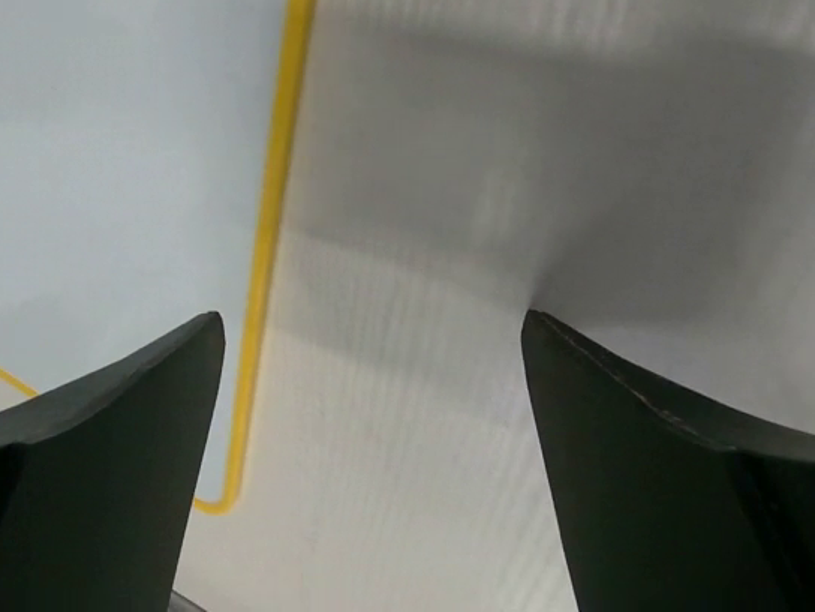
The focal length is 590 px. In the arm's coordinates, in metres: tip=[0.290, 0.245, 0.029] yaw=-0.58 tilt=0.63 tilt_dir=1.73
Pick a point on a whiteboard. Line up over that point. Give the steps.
Whiteboard: pixel (90, 147)
Going straight down, the gripper lands at: (406, 292)
Gap right in the picture: about -0.118 m
Gap up in the picture: about 0.031 m
Picture right, in the arm's axes = (cos(yaw), sin(yaw)) = (cos(-0.58), sin(-0.58)) = (0.836, -0.548)
Picture up, in the arm's axes = (-sin(yaw), cos(yaw)) = (0.548, 0.836)
Move = gap right * picture right + gap up * picture up = -0.118 * (0.836, -0.548) + 0.031 * (0.548, 0.836) = (-0.082, 0.091) m
Goal = tip + move = (0.290, 0.245) + (-0.082, 0.091) = (0.208, 0.336) m
Distance to move = sqrt((-0.082)^2 + 0.091^2) = 0.122 m
Lined up already (within 0.02 m)? 0.122 >= 0.02, so no
